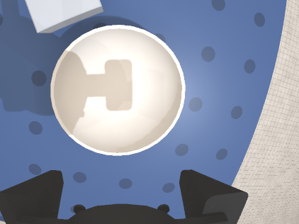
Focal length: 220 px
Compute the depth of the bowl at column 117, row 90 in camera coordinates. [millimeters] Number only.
216
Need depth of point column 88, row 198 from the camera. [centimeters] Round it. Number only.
26
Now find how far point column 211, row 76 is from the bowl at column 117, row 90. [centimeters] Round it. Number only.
10
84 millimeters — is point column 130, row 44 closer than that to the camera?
nope
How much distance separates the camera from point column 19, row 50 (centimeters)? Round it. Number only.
19
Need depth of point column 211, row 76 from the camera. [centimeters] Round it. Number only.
23
